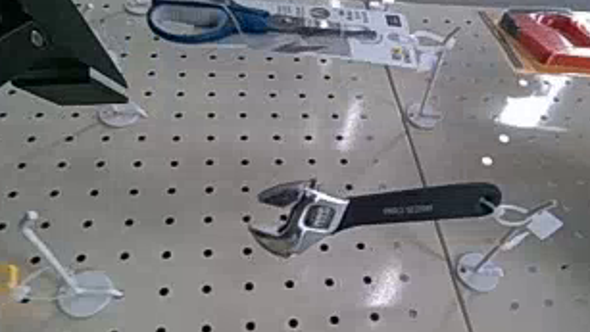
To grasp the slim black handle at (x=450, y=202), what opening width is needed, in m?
0.017 metres
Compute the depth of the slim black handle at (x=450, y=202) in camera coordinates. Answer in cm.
23.3 centimetres
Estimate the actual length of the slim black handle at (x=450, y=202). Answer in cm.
9.0 centimetres
